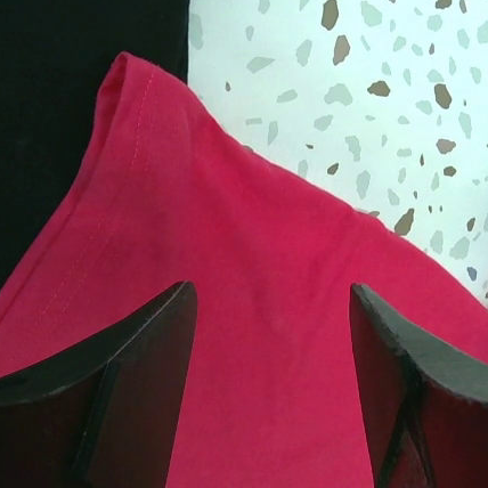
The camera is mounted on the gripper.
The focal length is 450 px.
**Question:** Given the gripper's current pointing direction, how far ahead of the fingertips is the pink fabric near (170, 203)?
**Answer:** Looks like 2.9 inches.

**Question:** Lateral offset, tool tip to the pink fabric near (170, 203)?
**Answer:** From here, 2.1 inches left.

